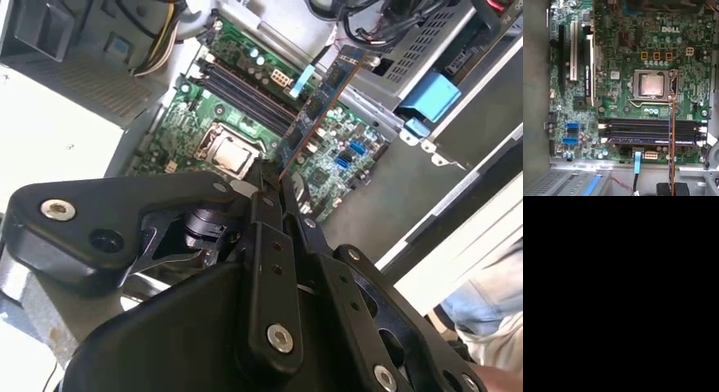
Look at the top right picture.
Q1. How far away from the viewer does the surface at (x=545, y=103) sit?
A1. 39.2 centimeters

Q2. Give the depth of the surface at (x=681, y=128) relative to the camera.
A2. 36.8 centimeters

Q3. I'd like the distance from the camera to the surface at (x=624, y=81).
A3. 38.9 centimeters

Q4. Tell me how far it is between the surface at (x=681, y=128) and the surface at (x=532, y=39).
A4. 24.1 centimeters

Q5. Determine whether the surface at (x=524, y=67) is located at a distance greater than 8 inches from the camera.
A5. yep

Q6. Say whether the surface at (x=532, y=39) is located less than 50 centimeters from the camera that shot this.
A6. yep

